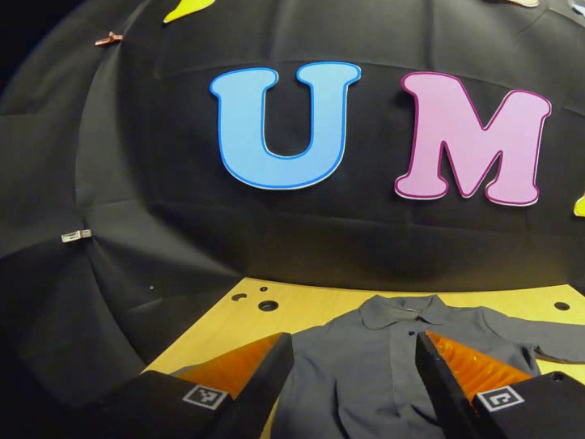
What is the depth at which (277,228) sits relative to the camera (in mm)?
633

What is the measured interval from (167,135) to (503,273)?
38.22 inches

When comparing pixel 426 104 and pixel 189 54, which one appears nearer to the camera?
pixel 426 104

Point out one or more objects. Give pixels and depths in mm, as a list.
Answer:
- wooden table (324, 300): 638 mm
- dark grey long-sleeved shirt (357, 410): 271 mm

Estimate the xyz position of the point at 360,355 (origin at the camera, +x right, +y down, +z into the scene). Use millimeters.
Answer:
(113, 292, 416)

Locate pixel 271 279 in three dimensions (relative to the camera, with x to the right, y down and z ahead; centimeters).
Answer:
(-6.6, 19.4, 73.5)

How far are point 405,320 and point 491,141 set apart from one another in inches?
19.17

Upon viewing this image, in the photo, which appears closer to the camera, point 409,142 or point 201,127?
point 409,142

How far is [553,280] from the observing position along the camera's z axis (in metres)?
0.429

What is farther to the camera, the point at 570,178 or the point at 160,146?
the point at 160,146

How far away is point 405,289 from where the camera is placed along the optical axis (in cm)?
59.7

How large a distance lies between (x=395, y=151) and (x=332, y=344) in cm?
45.8

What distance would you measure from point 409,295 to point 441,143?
0.432 meters

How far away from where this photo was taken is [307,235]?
618 mm

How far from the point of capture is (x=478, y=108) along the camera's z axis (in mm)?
376

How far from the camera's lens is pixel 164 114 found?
1.931ft

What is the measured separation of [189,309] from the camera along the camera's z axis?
2.500 ft

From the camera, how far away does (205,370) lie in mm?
105
